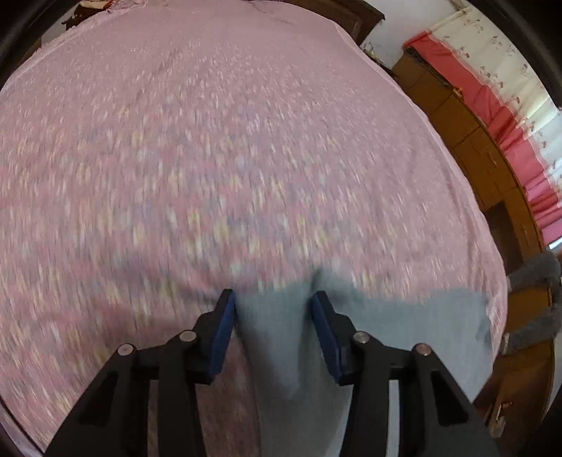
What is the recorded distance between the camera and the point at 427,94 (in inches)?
47.19

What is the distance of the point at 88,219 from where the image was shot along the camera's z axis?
95mm

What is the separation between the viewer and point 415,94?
132.4cm

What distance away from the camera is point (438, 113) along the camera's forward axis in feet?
3.84

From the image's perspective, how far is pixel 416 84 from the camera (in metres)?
1.27

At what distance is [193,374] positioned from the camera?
5.9 cm

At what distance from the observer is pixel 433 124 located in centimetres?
124.6
